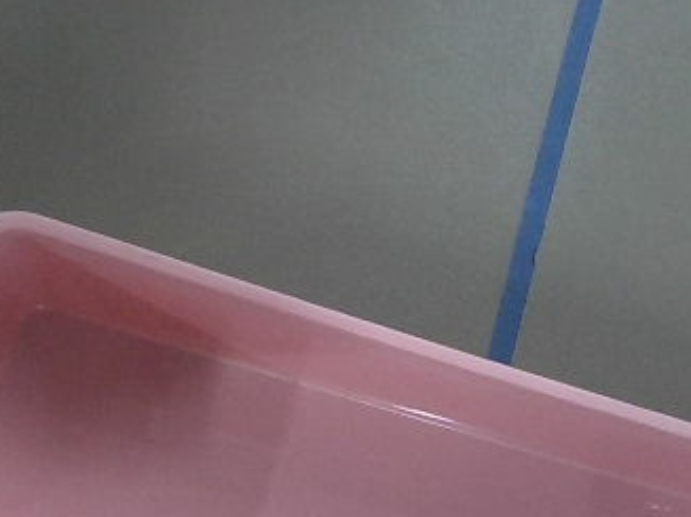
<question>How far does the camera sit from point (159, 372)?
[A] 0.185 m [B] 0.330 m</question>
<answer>[B] 0.330 m</answer>
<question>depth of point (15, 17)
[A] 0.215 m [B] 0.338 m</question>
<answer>[B] 0.338 m</answer>
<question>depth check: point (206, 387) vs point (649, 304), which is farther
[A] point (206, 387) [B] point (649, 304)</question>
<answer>[B] point (649, 304)</answer>
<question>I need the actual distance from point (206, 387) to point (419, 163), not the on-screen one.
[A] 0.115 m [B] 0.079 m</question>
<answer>[A] 0.115 m</answer>
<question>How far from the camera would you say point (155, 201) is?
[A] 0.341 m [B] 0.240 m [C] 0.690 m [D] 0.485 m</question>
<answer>[A] 0.341 m</answer>
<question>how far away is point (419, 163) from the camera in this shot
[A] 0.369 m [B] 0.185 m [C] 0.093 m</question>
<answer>[A] 0.369 m</answer>
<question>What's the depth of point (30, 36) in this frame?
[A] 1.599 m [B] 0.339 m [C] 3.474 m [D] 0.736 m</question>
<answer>[B] 0.339 m</answer>
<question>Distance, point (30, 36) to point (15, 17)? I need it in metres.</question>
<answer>0.008 m</answer>
